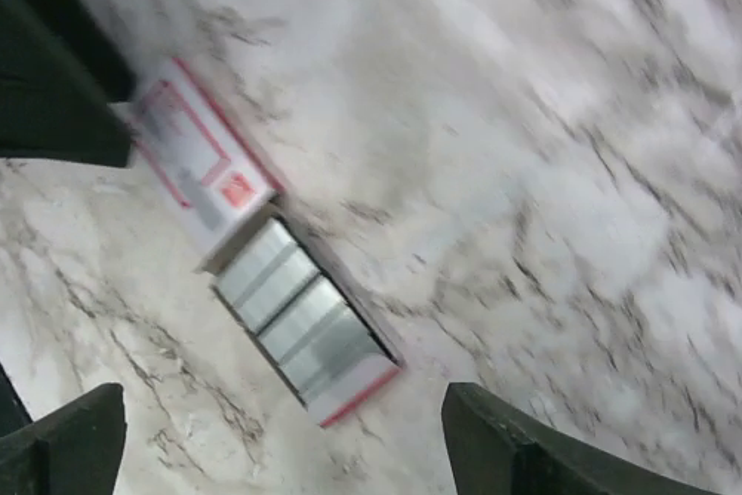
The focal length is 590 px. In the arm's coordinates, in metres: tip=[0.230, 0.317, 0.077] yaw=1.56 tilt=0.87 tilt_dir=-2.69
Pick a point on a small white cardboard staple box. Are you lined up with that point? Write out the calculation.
Small white cardboard staple box: pixel (216, 184)
Going straight down, the gripper lands at: (374, 351)
Error right in the picture ≈ -0.056 m
Error up in the picture ≈ 0.059 m
Picture right, in the arm's axes = (cos(yaw), sin(yaw)) = (cos(1.56), sin(1.56)) = (0.011, 1.000)
Picture up, in the arm's axes = (-sin(yaw), cos(yaw)) = (-1.000, 0.011)
Move = error right × picture right + error up × picture up = -0.056 × (0.011, 1.000) + 0.059 × (-1.000, 0.011) = (-0.060, -0.055) m
Goal = tip + move = (0.230, 0.317) + (-0.060, -0.055) = (0.170, 0.262) m
Distance to move = √((-0.060)² + (-0.055)²) = 0.081 m
Lined up (within 0.02 m)? 0.081 ≥ 0.02, so no
